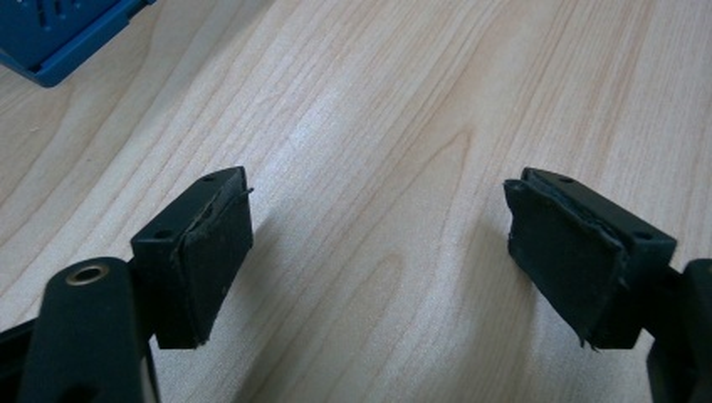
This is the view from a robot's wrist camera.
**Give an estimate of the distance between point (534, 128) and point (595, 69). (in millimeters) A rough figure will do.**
37

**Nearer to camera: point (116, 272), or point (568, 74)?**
point (116, 272)

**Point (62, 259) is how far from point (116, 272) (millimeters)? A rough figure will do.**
57

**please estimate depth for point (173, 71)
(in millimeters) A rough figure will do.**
129

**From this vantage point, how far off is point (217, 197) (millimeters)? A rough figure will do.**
77

